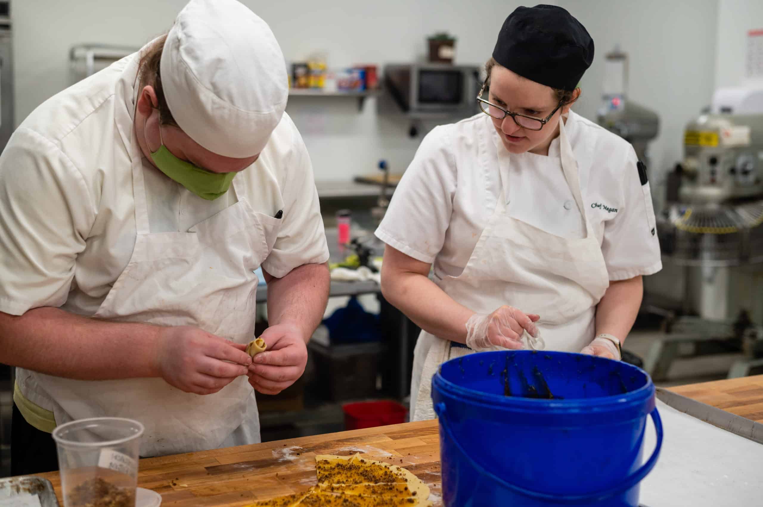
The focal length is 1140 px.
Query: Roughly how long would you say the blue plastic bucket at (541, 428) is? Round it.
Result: approximately 1 ft
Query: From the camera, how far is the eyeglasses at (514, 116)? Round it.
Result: approximately 7 ft
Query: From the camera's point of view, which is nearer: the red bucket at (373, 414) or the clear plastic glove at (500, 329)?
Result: the clear plastic glove
